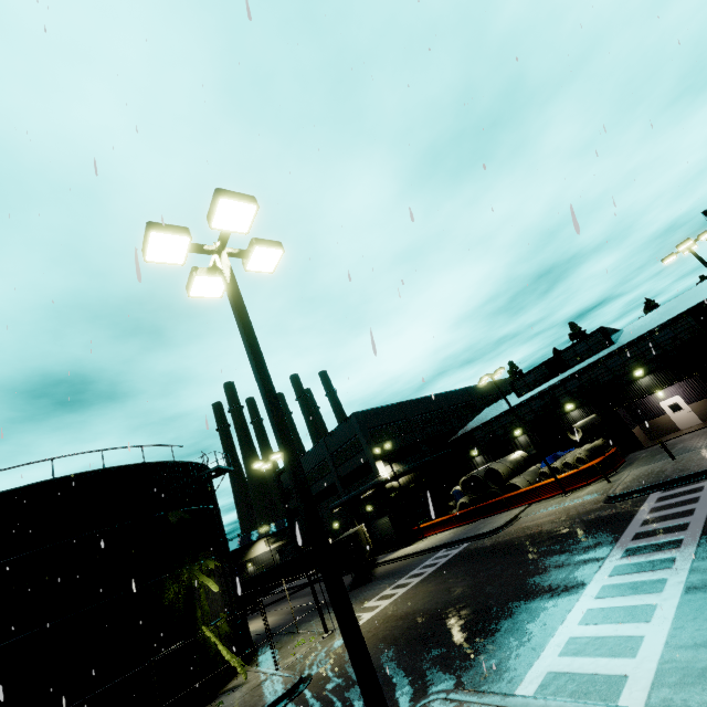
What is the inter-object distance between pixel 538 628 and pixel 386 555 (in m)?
28.9

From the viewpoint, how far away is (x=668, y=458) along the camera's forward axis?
21266mm

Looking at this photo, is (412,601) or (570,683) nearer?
(570,683)

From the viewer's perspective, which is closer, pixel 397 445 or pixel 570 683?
pixel 570 683

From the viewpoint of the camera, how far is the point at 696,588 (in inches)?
348

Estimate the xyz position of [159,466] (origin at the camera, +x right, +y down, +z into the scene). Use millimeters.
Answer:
(-11714, 6842, 21359)

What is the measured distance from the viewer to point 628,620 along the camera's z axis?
349 inches

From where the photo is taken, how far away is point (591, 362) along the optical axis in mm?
31281

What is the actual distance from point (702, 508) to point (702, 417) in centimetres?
2043

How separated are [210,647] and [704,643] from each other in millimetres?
20682

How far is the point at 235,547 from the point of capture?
7062cm

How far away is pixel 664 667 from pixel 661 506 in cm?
1098

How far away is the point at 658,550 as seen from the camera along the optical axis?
11.6 m

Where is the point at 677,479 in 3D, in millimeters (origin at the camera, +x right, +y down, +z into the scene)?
(15578, 6077, 16984)

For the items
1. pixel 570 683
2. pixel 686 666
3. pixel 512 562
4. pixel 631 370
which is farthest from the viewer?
pixel 631 370

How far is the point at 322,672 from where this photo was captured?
48.4ft

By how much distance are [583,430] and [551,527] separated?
1158 centimetres

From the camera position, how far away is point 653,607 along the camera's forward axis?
29.2 feet

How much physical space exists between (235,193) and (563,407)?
36.0 meters

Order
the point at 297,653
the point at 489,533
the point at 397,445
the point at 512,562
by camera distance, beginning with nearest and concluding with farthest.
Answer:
the point at 512,562
the point at 297,653
the point at 489,533
the point at 397,445

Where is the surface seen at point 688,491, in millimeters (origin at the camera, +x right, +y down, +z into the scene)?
(14708, 6034, 15508)

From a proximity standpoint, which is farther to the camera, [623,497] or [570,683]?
[623,497]

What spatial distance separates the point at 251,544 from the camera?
71438mm
